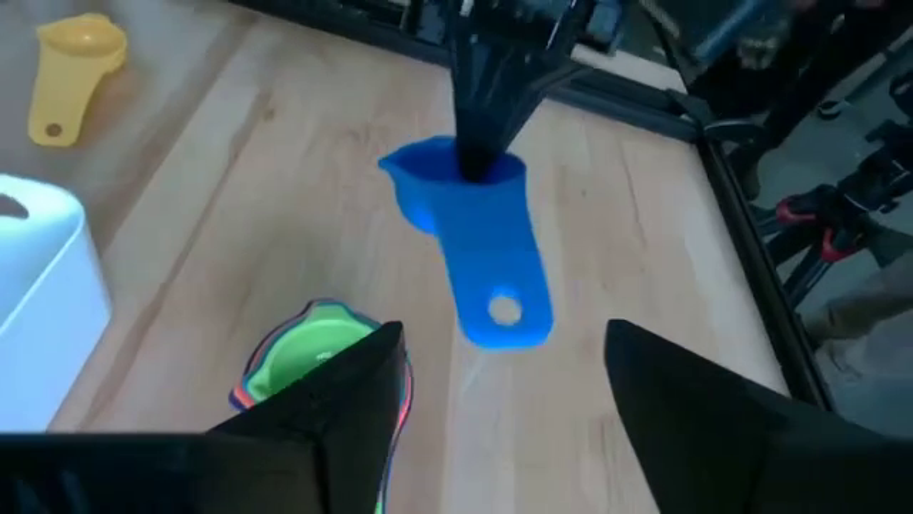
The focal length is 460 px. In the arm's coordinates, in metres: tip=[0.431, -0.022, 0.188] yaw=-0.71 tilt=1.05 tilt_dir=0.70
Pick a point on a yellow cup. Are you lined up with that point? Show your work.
Yellow cup: at (83, 42)
Going straight down, the gripper lands at: (383, 502)
Gap right in the image ≈ -0.274 m
Gap up in the image ≈ 0.308 m
Image right, in the arm's axes = (cos(yaw), sin(yaw)) = (cos(-0.71), sin(-0.71)) = (0.758, -0.652)
Image up, in the arm's axes = (-sin(yaw), cos(yaw)) = (0.652, 0.758)
Move = gap right × image right + gap up × image up = -0.274 × (0.758, -0.652) + 0.308 × (0.652, 0.758) = (-0.007, 0.412) m
New position = tip + move = (0.431, -0.022) + (-0.007, 0.412) = (0.424, 0.390) m
Distance to move = √((-0.007)² + 0.412²) = 0.412 m
Lined up (within 0.02 m)? 0.412 ≥ 0.02, so no
